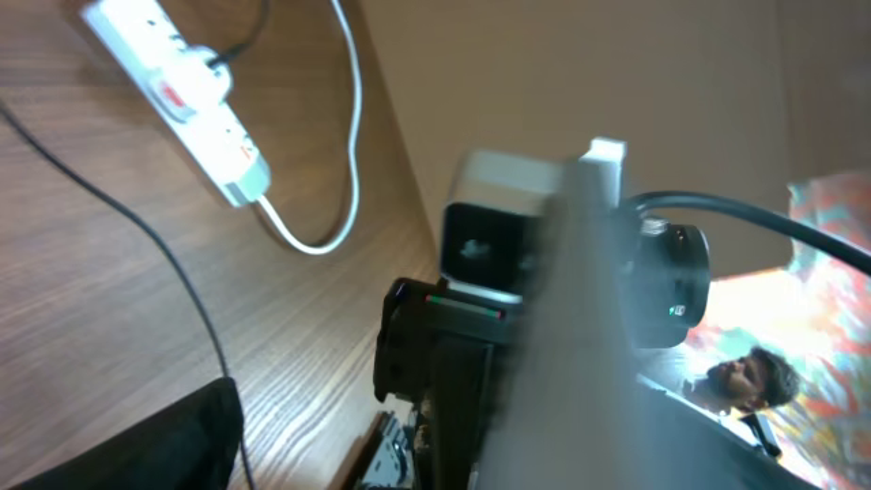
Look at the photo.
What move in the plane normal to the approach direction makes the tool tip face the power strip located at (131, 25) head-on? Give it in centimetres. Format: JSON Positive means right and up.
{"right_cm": -25.4, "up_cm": 7.8}
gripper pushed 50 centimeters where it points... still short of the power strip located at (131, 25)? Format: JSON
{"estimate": false}
